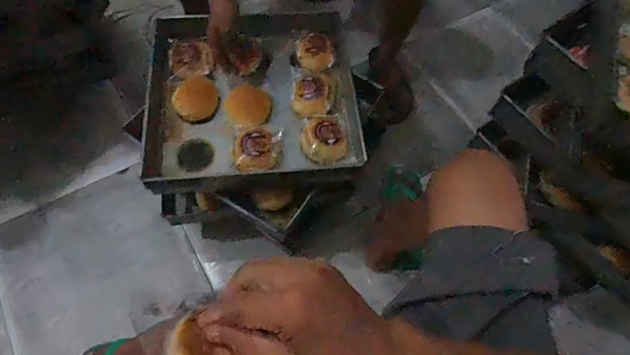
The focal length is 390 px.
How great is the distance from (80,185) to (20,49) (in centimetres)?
37.6

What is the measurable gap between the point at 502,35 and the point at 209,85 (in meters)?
0.849

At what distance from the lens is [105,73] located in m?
1.129

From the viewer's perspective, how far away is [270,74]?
0.897 metres

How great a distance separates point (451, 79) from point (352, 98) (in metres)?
0.582

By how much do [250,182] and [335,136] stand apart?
0.628 ft

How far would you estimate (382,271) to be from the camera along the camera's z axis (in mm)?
893

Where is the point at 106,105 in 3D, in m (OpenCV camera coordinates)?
(-0.604, -0.210, 1.139)

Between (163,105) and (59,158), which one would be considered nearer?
(163,105)

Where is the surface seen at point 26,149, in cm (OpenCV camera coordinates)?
(-74.8, -7.3, 101.8)

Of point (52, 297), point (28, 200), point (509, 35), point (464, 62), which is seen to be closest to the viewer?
point (52, 297)

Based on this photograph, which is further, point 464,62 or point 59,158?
point 464,62

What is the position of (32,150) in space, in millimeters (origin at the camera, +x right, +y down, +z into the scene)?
(-739, -71, 1028)

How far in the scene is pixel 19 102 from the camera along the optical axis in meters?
1.027

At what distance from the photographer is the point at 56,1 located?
1014 millimetres

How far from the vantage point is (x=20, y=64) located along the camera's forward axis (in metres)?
1.015

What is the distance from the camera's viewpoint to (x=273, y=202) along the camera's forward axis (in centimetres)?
80.3

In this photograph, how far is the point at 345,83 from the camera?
0.857 m

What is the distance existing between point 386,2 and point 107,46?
0.788 m

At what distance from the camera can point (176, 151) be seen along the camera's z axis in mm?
790

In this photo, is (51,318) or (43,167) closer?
(51,318)

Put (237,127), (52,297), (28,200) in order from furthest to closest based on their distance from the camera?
(28,200)
(52,297)
(237,127)

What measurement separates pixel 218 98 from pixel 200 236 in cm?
33.0
